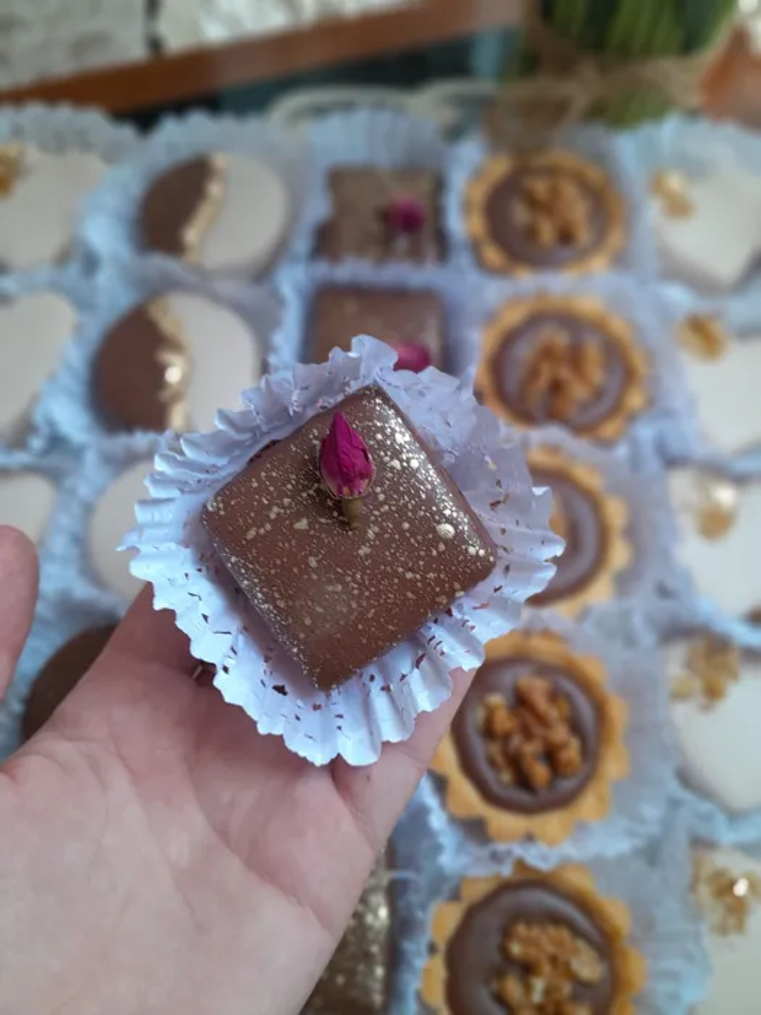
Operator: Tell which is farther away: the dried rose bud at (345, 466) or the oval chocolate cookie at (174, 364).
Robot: oval chocolate cookie
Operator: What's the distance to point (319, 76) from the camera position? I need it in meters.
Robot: 0.355
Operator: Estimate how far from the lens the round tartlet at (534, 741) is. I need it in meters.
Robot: 0.267
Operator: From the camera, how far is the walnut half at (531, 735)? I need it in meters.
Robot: 0.269
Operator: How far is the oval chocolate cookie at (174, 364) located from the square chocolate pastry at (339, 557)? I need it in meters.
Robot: 0.097
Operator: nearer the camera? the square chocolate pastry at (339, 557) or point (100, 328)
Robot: square chocolate pastry at (339, 557)
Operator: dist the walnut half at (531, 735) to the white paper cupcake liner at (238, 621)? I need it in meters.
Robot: 0.070
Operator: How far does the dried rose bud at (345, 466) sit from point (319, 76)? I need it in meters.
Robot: 0.173
